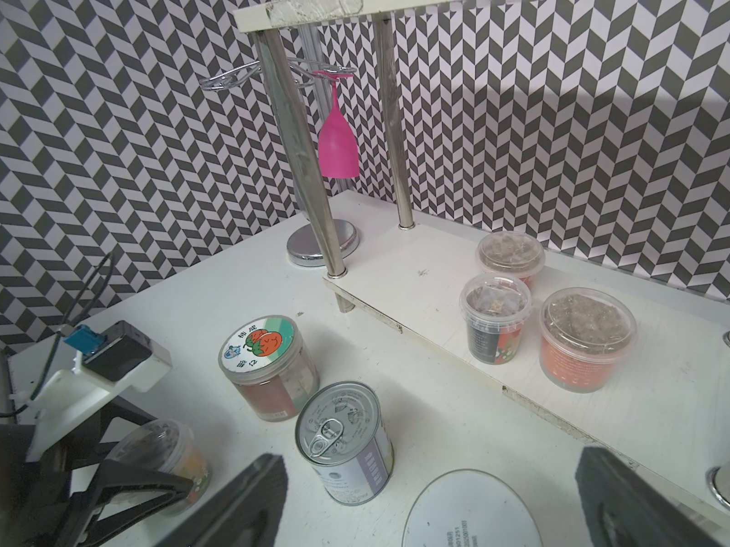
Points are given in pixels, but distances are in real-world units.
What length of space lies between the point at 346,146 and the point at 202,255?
0.415 m

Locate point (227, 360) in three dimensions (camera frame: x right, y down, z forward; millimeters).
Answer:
(-136, 84, 334)

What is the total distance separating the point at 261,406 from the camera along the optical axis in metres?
0.345

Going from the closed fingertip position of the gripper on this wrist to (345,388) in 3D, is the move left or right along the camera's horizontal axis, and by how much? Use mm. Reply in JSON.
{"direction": "left", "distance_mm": 35}

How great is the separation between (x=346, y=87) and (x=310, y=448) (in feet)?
2.395

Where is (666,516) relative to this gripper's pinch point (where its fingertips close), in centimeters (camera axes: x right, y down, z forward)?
(4.2, -0.8, -3.8)

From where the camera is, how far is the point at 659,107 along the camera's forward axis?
1.118 feet

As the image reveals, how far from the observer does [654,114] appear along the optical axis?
0.346 meters

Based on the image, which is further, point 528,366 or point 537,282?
point 537,282

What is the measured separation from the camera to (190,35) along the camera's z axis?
627 mm

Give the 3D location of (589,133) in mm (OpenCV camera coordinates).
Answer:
(324, -190, 402)

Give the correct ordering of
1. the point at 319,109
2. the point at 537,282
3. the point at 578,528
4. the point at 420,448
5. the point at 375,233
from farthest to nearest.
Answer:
the point at 319,109 > the point at 375,233 > the point at 537,282 > the point at 420,448 > the point at 578,528

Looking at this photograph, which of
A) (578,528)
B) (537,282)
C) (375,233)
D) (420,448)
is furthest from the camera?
(375,233)

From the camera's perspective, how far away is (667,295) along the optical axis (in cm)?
38.5

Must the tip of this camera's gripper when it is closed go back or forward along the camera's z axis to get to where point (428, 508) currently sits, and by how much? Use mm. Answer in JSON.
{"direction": "forward", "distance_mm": 94}

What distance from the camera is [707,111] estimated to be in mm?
308

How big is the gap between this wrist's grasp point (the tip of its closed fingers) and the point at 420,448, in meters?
0.246

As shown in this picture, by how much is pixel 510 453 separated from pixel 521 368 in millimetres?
79

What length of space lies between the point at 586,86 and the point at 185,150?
713 mm

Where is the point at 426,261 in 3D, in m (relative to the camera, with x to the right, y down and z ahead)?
(0.094, -0.015, 0.438)

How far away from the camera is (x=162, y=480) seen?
28.7 centimetres

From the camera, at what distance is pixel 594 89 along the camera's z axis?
38.7 centimetres

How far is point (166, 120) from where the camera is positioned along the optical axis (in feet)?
2.109

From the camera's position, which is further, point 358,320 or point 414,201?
point 414,201

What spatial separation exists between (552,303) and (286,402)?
292mm

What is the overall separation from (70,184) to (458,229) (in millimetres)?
678

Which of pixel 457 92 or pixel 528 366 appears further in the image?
pixel 457 92
